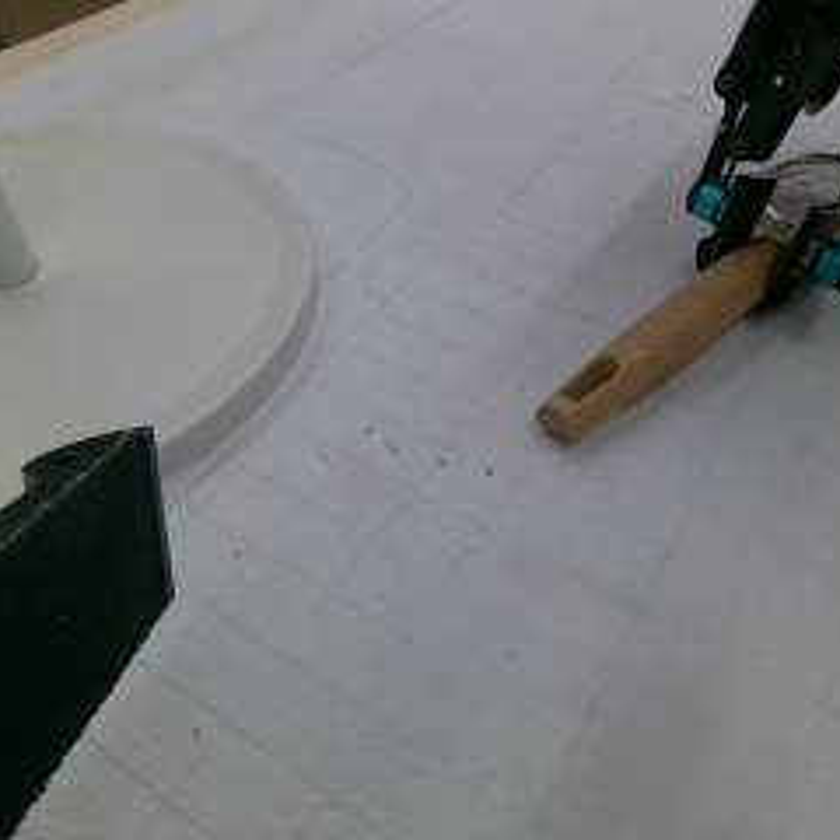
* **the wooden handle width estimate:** 18 mm
